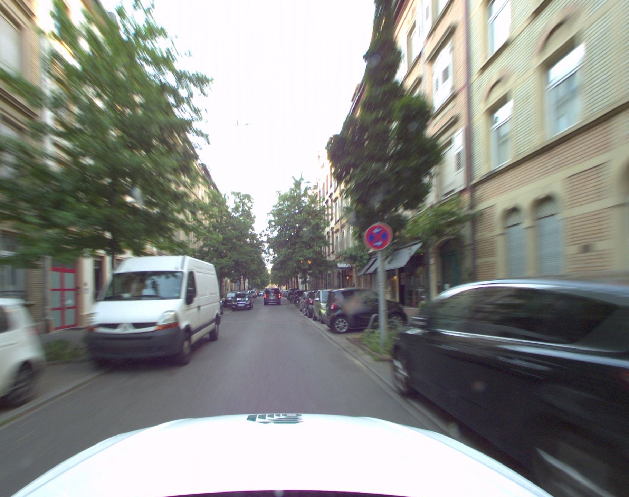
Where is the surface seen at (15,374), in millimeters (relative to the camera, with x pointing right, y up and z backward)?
(-4030, -1660, -3857)

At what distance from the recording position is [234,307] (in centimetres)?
2671

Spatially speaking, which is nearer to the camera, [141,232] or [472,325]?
[472,325]

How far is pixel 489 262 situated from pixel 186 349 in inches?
364

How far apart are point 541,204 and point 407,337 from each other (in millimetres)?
6734

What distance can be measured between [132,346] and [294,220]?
2393 cm

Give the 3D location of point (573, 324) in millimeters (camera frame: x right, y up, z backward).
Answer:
(1657, -504, -2381)

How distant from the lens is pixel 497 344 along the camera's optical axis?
9.46 feet

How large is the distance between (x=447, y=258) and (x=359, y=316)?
461 centimetres

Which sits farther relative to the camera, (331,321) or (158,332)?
(331,321)

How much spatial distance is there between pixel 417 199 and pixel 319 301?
837 centimetres

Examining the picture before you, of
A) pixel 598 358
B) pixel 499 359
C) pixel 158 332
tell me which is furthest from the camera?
pixel 158 332

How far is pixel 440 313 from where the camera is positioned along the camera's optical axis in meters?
4.09

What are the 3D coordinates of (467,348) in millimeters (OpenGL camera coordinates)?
(1404, -937, -3265)

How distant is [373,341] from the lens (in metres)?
8.62

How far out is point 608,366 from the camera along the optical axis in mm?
1996

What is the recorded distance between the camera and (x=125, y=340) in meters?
5.76

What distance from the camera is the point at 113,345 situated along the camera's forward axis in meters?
5.69

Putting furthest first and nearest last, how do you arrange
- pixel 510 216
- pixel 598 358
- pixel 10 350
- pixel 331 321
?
pixel 331 321 → pixel 510 216 → pixel 10 350 → pixel 598 358

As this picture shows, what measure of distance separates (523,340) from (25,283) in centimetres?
1357

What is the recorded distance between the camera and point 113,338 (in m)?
5.75

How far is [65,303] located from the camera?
39.8 feet
